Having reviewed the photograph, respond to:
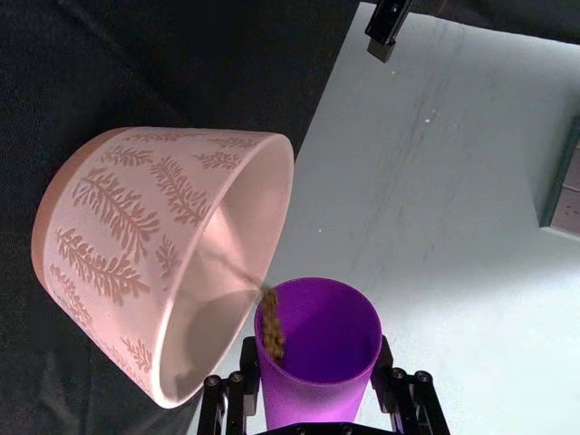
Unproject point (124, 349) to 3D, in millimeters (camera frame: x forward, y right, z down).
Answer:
(122, -57, 45)

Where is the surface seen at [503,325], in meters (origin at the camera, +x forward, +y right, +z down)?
(0.724, 0.439, 0.221)

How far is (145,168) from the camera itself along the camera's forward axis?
131 millimetres

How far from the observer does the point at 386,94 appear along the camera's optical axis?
0.821m

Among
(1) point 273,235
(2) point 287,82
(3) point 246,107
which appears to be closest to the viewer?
(1) point 273,235

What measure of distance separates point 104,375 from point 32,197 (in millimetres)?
155

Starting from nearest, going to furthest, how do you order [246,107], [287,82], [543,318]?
[246,107]
[287,82]
[543,318]

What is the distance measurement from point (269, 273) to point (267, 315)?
66.1 centimetres

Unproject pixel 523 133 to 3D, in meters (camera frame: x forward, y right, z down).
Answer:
(0.766, 0.507, -0.183)

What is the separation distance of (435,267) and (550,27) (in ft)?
1.708

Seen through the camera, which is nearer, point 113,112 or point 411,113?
point 113,112

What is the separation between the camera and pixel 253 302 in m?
0.230

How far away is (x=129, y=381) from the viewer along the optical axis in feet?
0.911

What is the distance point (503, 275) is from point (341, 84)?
552 mm

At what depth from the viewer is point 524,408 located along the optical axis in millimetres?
700

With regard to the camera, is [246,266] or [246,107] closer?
[246,266]

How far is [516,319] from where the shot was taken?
0.722 meters

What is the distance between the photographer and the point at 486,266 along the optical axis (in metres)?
0.743

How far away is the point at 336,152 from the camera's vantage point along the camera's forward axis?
32.35 inches

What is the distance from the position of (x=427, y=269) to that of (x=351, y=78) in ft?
1.545

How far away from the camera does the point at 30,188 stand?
0.135m

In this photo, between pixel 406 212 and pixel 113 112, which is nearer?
pixel 113 112

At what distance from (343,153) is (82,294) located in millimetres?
740
